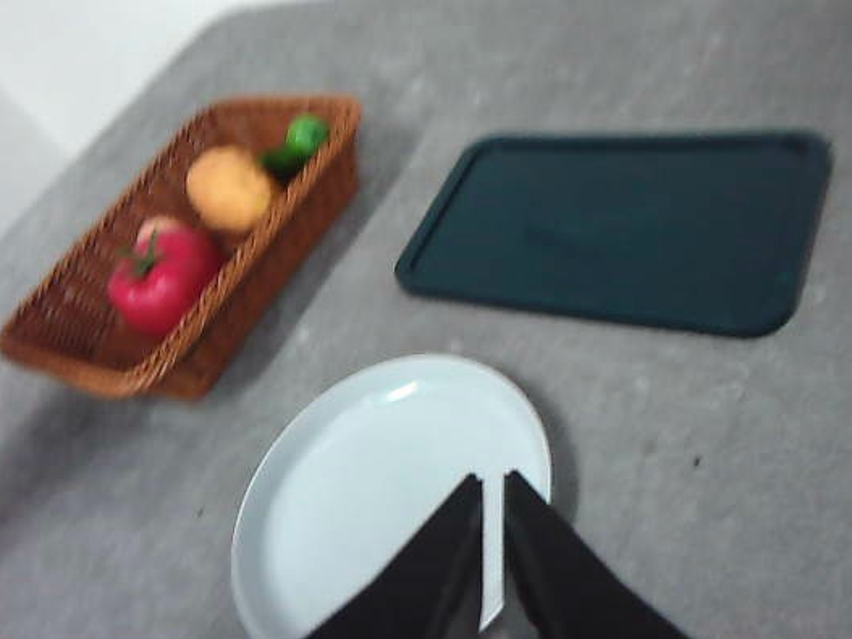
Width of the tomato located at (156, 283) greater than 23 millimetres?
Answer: Yes.
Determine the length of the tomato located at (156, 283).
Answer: 79 millimetres.
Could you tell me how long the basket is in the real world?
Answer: 287 millimetres.
